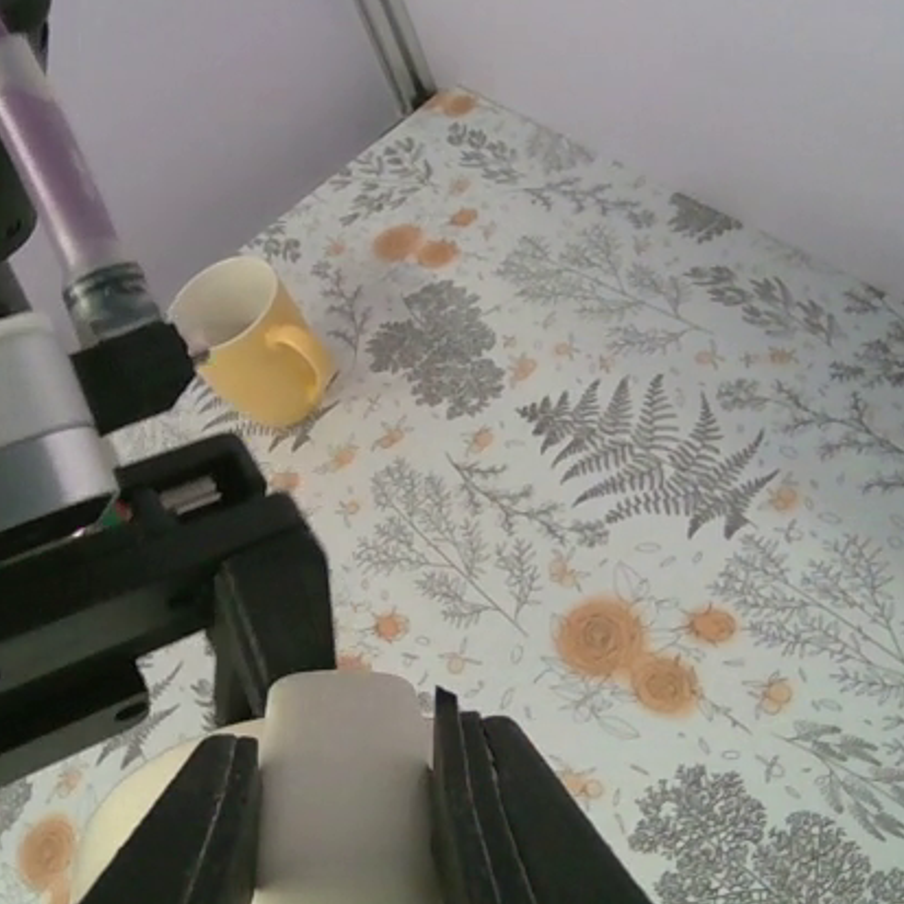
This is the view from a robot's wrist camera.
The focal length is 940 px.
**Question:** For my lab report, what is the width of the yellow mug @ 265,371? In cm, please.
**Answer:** 7.6 centimetres.

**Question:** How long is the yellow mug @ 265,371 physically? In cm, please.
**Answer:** 11.9 centimetres.

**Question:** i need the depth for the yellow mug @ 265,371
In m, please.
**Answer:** 0.609 metres.

